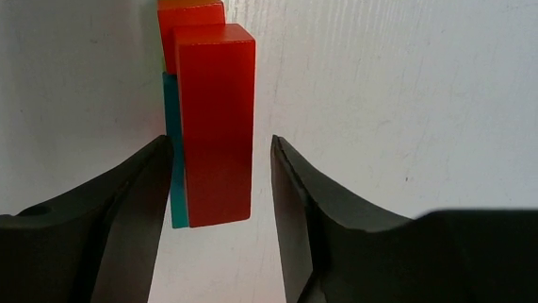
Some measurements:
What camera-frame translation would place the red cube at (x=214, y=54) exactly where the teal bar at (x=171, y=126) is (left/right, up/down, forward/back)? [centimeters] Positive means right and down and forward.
-2.0, +2.5, +3.3

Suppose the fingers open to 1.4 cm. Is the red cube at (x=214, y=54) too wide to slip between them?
Yep

